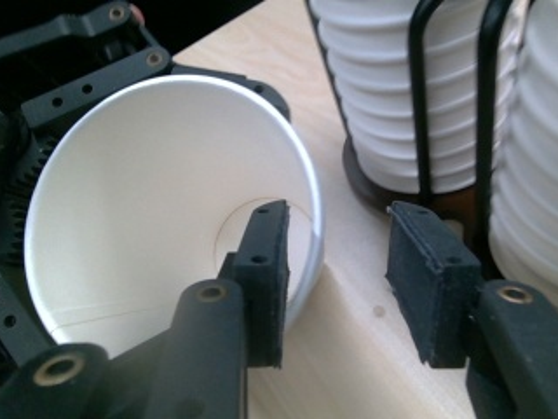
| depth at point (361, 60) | 156 mm |
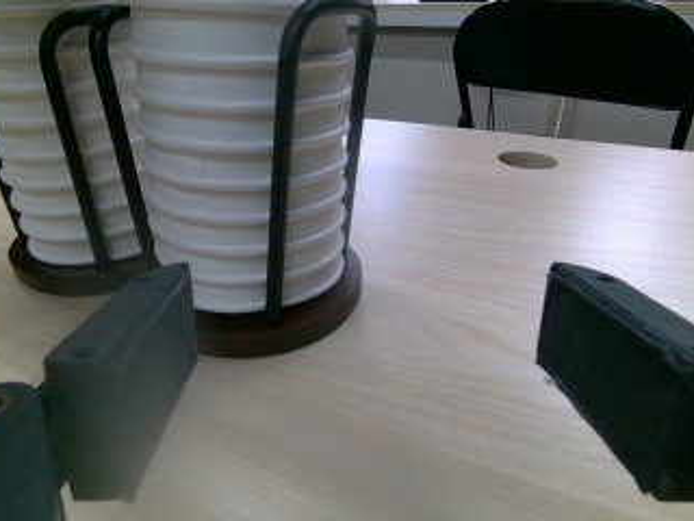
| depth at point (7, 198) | 242 mm |
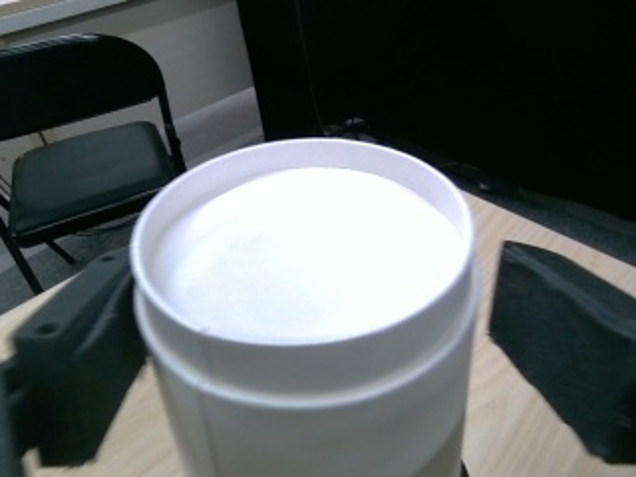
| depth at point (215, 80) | 1621 mm |
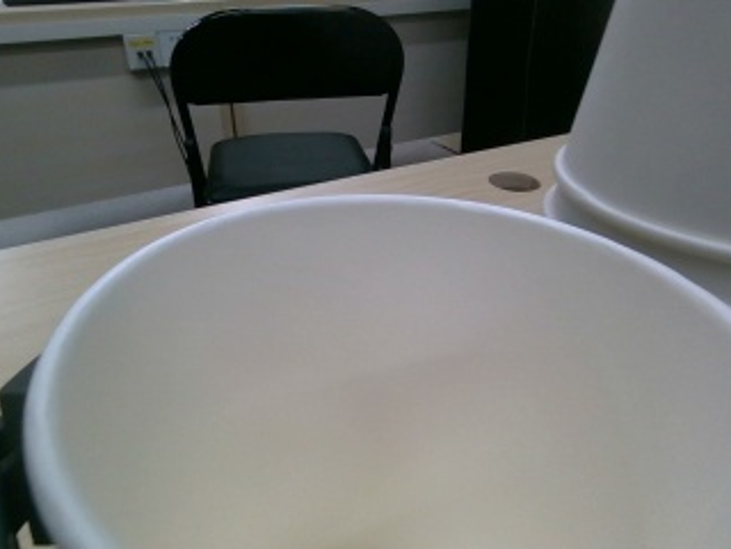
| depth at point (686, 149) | 105 mm |
